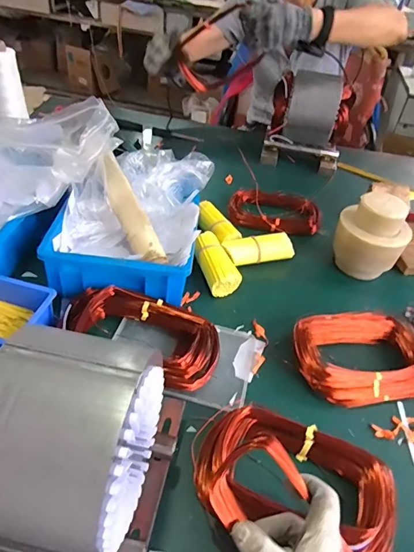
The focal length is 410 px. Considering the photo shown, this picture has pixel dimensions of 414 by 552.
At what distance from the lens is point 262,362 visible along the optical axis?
0.540 meters

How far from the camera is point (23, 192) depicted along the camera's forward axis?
0.623 m

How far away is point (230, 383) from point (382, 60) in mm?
1336

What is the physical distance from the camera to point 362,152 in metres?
1.092

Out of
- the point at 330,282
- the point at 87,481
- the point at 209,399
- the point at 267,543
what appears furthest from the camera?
the point at 330,282

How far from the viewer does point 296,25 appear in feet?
2.580

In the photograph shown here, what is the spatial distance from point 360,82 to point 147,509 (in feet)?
4.865

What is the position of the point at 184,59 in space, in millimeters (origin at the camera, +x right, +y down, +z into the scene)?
(-46, -449, 846)

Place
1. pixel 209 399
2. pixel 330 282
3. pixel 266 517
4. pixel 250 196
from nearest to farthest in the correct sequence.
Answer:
pixel 266 517 → pixel 209 399 → pixel 330 282 → pixel 250 196

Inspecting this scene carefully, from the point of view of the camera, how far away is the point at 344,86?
91.8 cm

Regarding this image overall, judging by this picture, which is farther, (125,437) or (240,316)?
(240,316)

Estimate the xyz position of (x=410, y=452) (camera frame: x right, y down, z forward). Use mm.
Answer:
(234, 204, 470)

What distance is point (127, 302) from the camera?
56.0cm

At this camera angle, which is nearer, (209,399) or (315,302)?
(209,399)

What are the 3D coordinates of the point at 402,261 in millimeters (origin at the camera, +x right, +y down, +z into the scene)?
(338, -25, 705)

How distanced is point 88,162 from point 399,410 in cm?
55.1

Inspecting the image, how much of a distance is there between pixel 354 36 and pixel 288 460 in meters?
0.845

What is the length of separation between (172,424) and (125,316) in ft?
0.595

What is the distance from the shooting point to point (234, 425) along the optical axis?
17.41 inches

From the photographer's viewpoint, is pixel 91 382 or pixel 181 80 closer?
pixel 91 382

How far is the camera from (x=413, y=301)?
687 millimetres

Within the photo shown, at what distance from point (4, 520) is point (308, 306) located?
0.509 metres

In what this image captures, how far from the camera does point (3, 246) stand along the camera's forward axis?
558 mm
